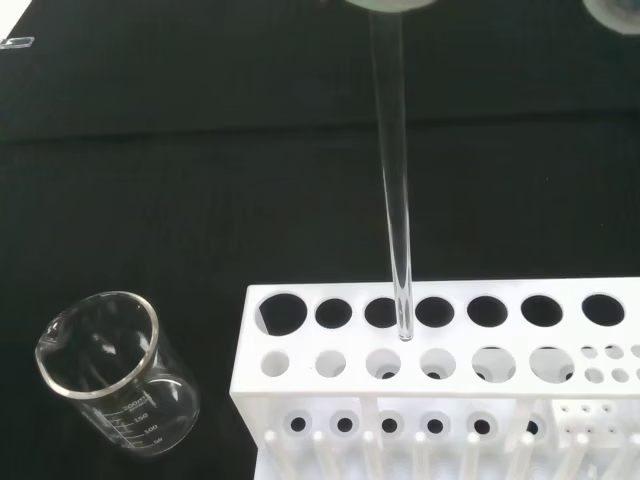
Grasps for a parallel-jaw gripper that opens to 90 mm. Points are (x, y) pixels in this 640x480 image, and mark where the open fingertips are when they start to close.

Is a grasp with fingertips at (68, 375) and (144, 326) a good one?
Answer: No

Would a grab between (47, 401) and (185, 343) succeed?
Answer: Yes

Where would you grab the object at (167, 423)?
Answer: [[49, 416], [178, 318]]

